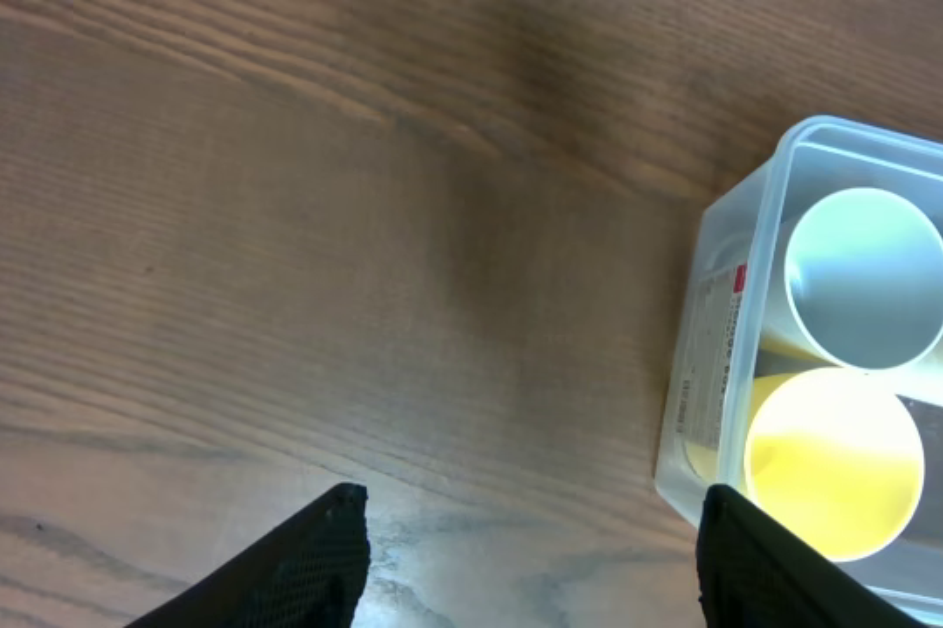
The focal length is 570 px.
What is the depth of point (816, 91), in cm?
33.1
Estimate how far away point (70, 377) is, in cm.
26.8
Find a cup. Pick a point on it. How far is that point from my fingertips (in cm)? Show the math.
Where the fingertips would meet: at (518, 516), depth: about 9.5 cm
Cup: at (860, 297), depth: about 25.8 cm
Forward = object depth - fingertip depth = 25.8 - 9.5 = 16.3 cm
Right of the fingertips: about 15.5 cm
Down from the fingertips: about -4.2 cm
Total distance = sqrt(forward^2 + right^2 + down^2) = sqrt(16.3^2 + 15.5^2 + (-4.2)^2) = 22.9 cm
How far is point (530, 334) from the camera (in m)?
0.300
